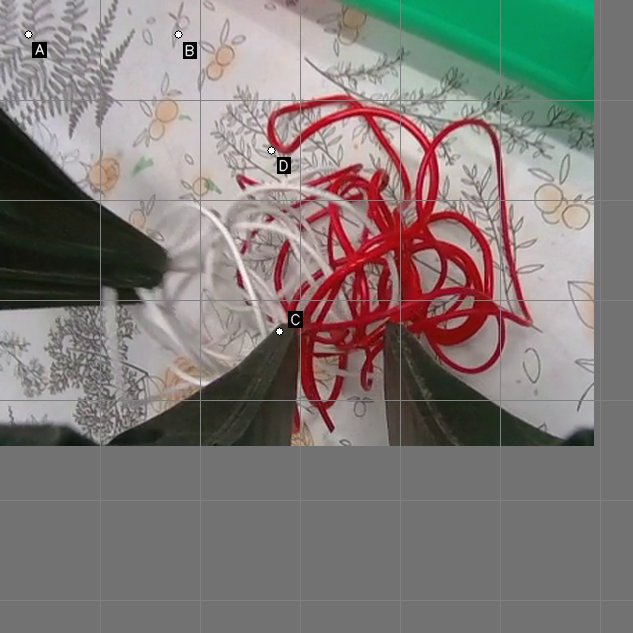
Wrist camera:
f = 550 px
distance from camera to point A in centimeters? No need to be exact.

31

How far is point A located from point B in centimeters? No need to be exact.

10

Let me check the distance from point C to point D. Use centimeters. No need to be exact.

11

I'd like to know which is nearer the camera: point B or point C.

point C

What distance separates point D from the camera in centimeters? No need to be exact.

23

